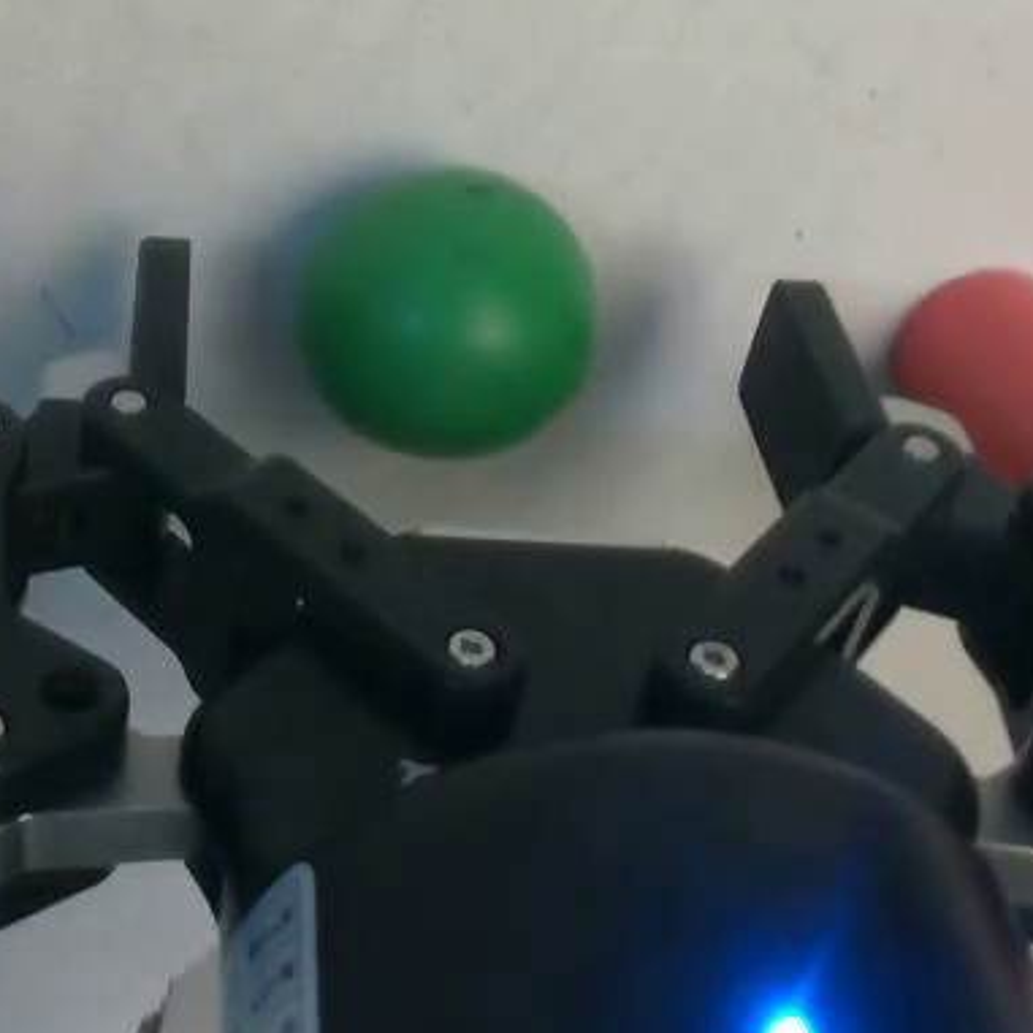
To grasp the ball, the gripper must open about 4.3 cm.
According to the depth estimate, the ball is 22.6 cm from the camera.
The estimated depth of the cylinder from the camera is 25.9 cm.
